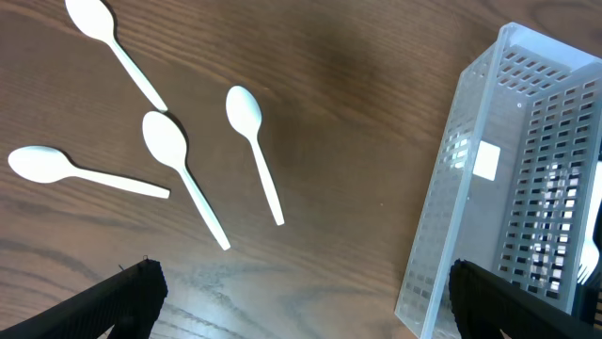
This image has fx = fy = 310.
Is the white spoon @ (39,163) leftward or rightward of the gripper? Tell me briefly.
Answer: From what I can see, left.
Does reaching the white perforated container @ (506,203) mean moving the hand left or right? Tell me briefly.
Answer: Should be right.
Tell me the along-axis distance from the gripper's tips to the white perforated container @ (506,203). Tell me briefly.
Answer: 251mm.
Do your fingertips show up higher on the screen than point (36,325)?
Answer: Yes.
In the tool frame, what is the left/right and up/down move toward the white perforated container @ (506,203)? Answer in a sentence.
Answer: It's 254mm to the right and 133mm down in the gripper's frame.
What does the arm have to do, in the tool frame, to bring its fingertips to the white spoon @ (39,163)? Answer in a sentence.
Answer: Using the gripper's own axes, the move from the fingertips to the white spoon @ (39,163) is 278mm to the left, 62mm down and 217mm forward.
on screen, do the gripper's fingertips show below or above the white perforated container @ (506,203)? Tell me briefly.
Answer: In the photo, the gripper's fingertips are below the white perforated container @ (506,203).
